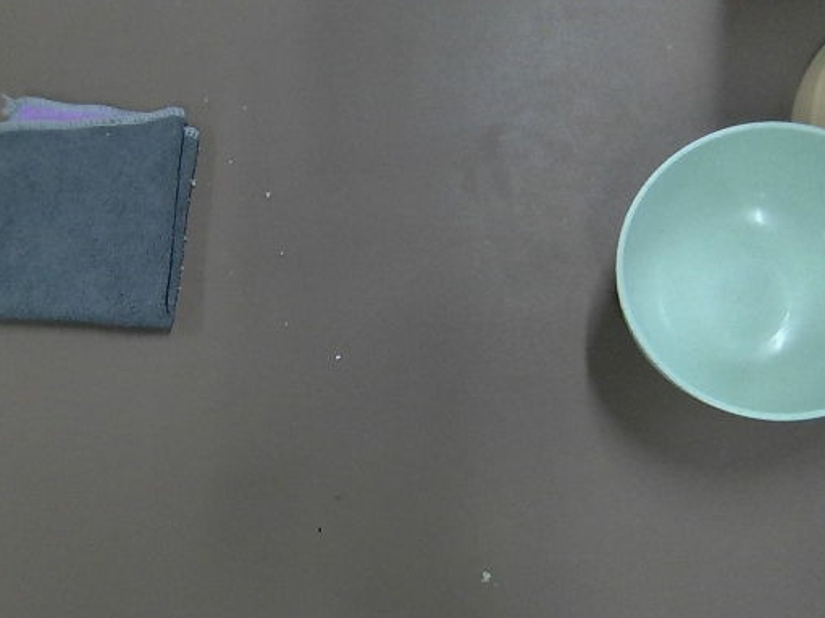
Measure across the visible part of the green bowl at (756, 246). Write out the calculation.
True size ≈ 13.2 cm
Opposite edges: (755, 123), (755, 417)
Size in pixels = 417 - 123 = 294 px
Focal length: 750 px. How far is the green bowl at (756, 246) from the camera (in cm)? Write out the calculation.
Distance from the camera = focal length × true size / size in pixels = 750 × 13.2 / 294 = 33.7 cm
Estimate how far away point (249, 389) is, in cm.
41.2
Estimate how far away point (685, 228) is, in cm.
36.6
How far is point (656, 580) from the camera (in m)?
0.372
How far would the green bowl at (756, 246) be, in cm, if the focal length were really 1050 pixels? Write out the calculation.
Distance from the camera = focal length × true size / size in pixels = 1050 × 13.2 / 294 = 47.1 cm
